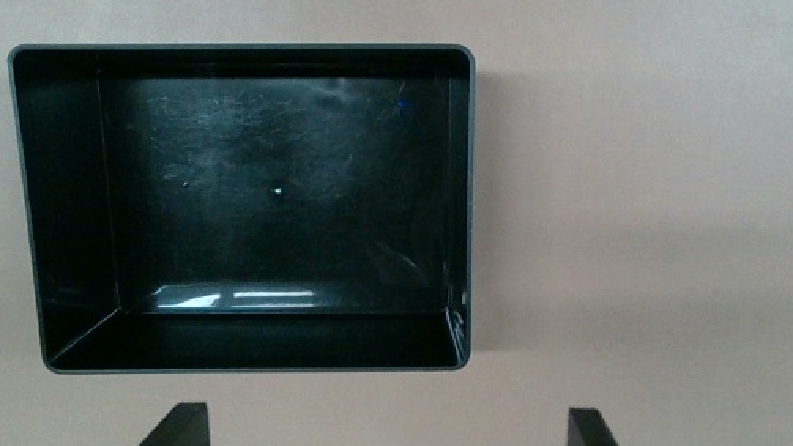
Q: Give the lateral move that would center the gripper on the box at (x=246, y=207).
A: 15.1 centimetres to the left
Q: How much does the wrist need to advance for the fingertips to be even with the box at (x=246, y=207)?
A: approximately 37.8 centimetres
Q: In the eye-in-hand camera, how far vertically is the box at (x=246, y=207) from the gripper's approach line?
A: 1.1 centimetres up
